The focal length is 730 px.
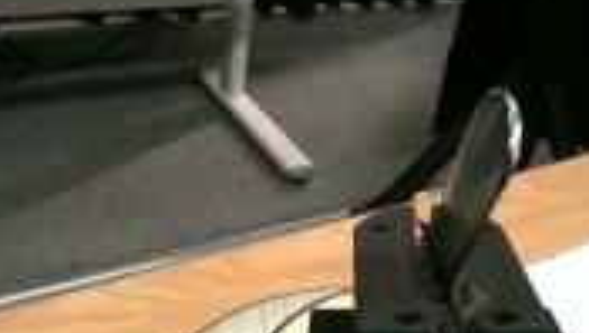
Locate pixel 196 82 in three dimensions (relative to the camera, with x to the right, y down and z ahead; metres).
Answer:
(-0.245, -0.211, 1.933)

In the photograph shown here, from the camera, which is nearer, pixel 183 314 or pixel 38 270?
pixel 183 314

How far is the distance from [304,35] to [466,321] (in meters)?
2.248

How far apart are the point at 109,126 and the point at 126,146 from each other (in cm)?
9.4

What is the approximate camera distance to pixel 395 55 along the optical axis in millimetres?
2249

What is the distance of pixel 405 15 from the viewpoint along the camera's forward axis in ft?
8.420

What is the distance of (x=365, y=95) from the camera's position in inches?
78.17

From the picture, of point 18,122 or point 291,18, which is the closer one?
point 18,122

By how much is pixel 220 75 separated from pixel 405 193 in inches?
25.49

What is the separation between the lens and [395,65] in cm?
218.7

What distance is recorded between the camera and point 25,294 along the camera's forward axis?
47.83 inches

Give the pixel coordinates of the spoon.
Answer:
(479, 173)

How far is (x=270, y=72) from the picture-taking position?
2.045 metres

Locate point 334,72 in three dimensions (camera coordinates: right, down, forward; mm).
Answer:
(118, -261, 2099)

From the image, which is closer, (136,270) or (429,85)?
(136,270)

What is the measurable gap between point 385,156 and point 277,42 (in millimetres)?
648

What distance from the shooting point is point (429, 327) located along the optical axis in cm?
8.1

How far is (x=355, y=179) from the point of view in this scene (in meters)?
1.619
